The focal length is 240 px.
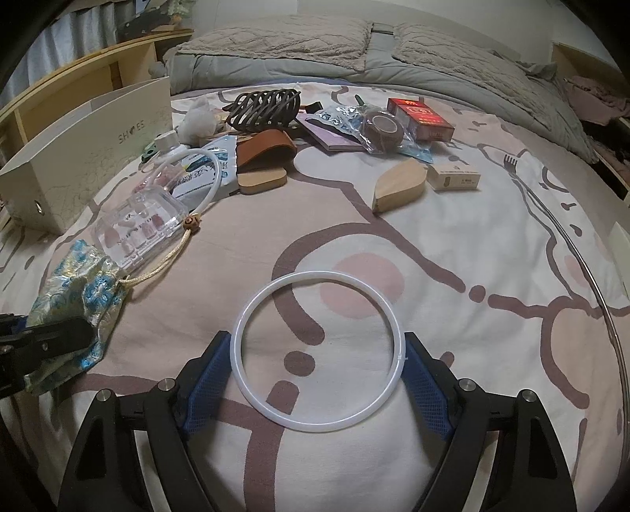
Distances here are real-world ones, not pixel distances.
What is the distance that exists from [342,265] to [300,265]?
0.078 ft

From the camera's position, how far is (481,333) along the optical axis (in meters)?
0.11

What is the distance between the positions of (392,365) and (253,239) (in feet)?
0.35

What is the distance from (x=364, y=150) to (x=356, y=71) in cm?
60.4

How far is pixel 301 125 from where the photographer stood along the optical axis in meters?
0.24

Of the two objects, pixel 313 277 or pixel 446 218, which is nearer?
pixel 313 277

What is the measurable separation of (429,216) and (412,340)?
0.11 m

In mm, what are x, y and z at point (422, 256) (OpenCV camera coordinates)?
(67, -9, 144)

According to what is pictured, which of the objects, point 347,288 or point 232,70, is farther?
point 232,70

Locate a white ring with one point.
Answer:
[317,350]

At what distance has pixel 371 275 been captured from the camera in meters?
0.13

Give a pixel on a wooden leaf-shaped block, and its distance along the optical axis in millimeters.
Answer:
[400,184], 169 millimeters

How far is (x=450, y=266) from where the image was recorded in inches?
5.48

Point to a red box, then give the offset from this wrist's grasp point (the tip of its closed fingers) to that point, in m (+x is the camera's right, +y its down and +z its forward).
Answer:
(421, 117), offset (0.123, -0.219, 0.099)

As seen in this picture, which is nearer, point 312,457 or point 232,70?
point 312,457

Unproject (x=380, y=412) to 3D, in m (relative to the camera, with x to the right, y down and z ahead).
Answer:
(0.027, 0.060, 0.089)

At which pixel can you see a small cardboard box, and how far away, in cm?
(454, 177), 18.5 cm

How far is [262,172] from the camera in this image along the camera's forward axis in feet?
0.62

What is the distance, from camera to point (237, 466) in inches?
2.79

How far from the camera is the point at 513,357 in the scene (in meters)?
0.10

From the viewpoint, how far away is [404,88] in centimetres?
58.9
